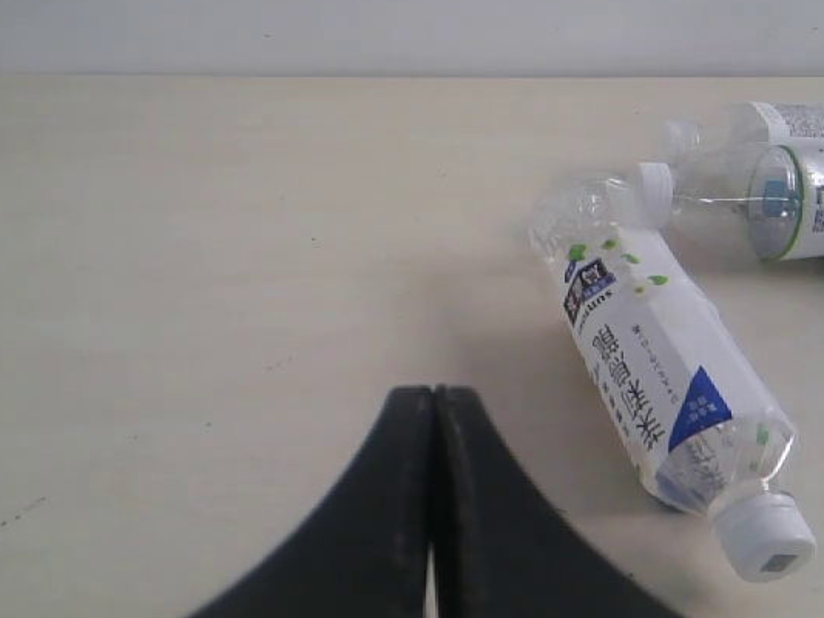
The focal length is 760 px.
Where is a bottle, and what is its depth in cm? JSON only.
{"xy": [707, 436], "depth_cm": 29.7}
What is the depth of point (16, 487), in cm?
31.0
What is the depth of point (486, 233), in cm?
47.9
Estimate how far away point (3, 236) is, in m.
0.447
